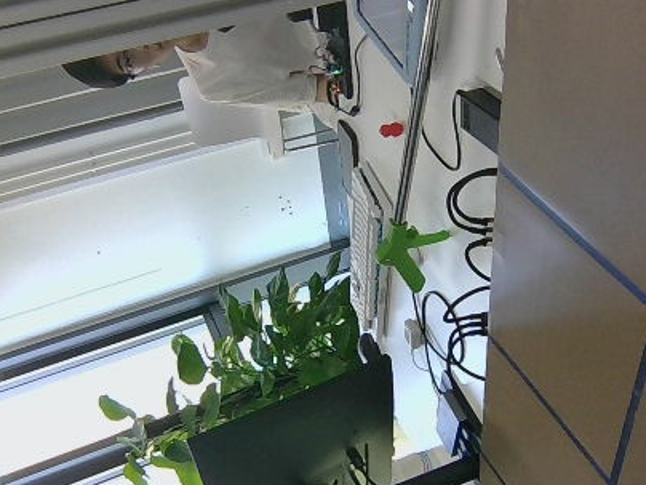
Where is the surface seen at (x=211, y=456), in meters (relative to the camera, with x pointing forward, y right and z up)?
(1.046, -0.156, -0.301)

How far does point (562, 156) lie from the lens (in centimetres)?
62.2

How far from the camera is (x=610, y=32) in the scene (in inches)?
20.50

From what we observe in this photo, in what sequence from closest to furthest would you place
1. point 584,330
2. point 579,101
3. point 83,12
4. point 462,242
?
point 83,12, point 579,101, point 584,330, point 462,242

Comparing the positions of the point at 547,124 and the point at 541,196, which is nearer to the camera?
the point at 547,124

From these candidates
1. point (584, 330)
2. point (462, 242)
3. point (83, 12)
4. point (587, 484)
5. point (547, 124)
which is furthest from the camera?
point (462, 242)

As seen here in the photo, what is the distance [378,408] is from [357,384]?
84 millimetres

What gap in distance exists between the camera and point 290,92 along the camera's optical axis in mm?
1677

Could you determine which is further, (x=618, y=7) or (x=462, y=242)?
(x=462, y=242)

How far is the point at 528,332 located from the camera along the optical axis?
2.553 feet

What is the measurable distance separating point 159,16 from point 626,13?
0.313 meters

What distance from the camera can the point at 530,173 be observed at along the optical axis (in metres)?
0.682

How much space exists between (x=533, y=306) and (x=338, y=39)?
0.681m

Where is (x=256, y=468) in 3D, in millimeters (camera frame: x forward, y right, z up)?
(1106, -99, -337)

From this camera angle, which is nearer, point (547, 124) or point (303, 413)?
point (547, 124)

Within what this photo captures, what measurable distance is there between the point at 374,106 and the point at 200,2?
2.450ft

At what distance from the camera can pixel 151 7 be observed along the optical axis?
0.502 metres

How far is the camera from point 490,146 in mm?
831

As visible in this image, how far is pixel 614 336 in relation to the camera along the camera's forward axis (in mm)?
626

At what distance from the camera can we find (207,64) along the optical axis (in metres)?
1.592

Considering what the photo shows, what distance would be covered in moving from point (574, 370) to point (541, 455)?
181 mm

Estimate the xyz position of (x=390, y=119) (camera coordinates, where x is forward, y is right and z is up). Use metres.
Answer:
(1.183, 0.108, 0.194)

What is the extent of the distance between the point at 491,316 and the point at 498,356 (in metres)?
0.056
